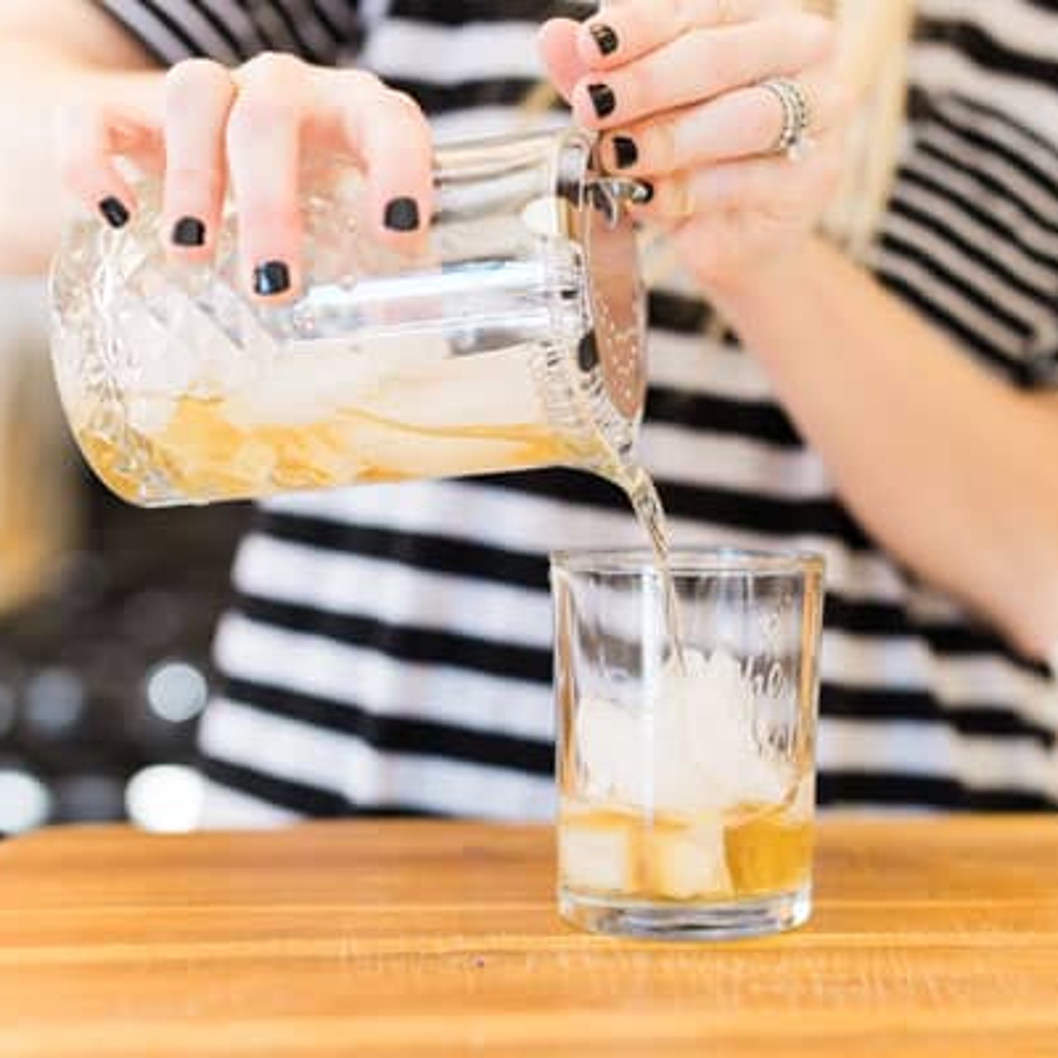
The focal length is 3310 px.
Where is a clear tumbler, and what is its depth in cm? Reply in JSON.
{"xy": [686, 741], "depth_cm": 80.8}
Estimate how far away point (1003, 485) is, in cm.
103.7
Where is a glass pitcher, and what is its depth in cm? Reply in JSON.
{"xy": [363, 337], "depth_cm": 79.3}
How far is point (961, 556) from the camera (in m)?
1.043
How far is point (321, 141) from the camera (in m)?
0.803
